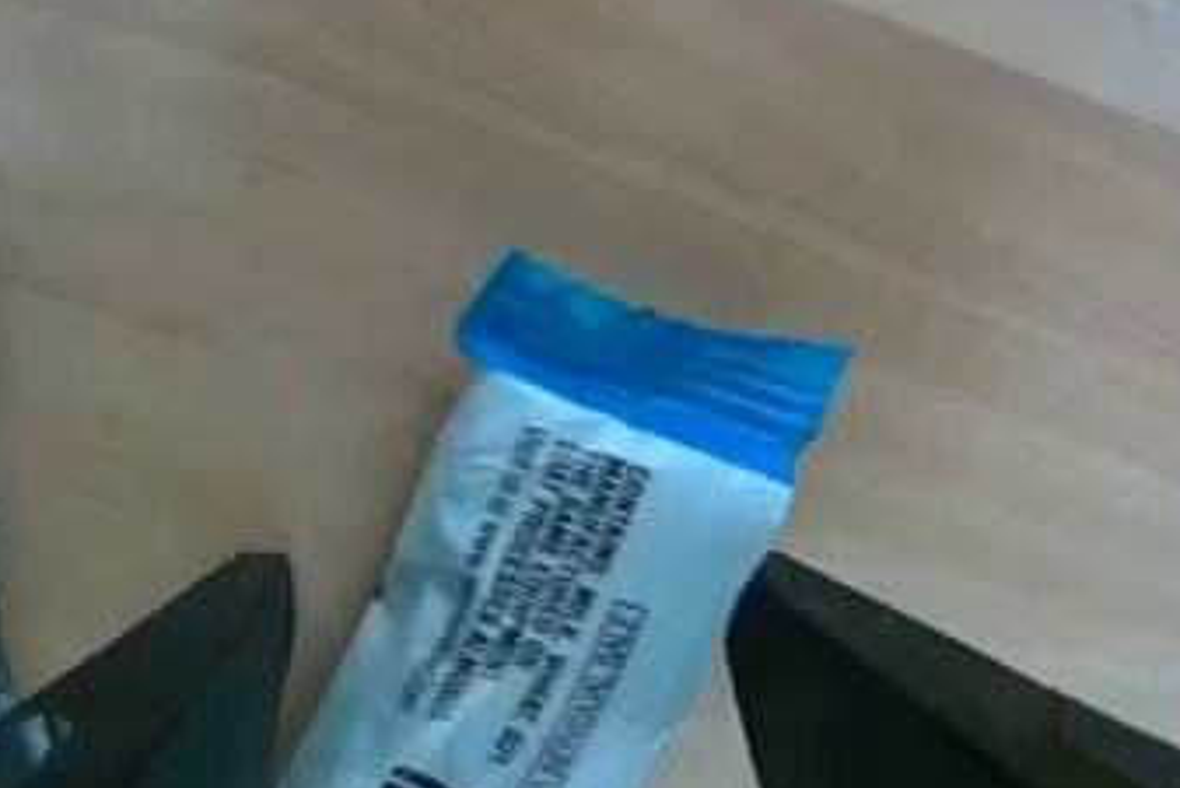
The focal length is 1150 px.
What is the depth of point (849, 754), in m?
0.087
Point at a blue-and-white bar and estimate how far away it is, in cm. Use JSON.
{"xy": [484, 712], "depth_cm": 10.2}
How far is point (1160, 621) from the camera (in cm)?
11.7
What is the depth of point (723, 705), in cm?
11.8
